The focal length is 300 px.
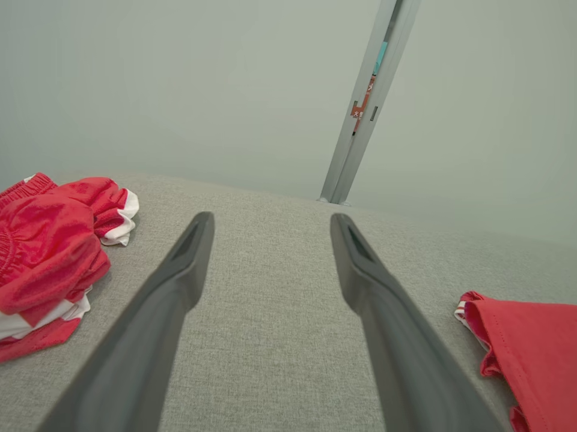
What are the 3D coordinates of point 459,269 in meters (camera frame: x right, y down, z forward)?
(0.218, 0.067, 0.392)

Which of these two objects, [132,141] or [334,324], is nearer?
[334,324]

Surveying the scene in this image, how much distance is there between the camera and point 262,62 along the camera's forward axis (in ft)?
2.09

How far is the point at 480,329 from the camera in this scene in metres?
0.28

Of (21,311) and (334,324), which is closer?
(21,311)

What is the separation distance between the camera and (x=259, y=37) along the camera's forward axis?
61.3 cm

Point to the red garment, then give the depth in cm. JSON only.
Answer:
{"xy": [564, 354], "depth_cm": 25.3}

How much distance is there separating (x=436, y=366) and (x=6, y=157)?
1.01 metres

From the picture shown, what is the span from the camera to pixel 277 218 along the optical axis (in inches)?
15.76

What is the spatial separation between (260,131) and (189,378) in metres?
0.61

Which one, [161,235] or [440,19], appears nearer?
[161,235]

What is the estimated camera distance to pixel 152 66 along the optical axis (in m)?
0.62

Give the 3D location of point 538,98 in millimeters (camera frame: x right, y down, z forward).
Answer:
(603, -285, 723)

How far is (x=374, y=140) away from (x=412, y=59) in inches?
7.57

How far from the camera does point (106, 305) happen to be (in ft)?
0.74

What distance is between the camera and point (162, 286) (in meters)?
0.07

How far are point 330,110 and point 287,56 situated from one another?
15.7 cm

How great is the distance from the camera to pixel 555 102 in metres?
0.73
